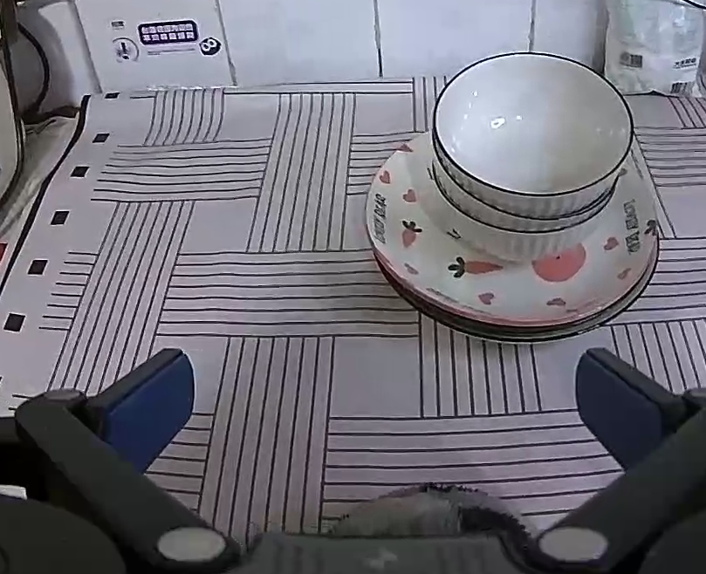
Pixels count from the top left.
real distance point (443,318) to point (371,301): 71 millimetres.
measured depth of point (328,321): 439 millimetres.
point (126,206) compared to point (443,318), nearer: Point (443,318).
lens-to-point (646,201) distance: 413 millimetres.
point (572,37) camera distance: 578 millimetres.
point (193,268) depth (from camera): 482 millimetres.
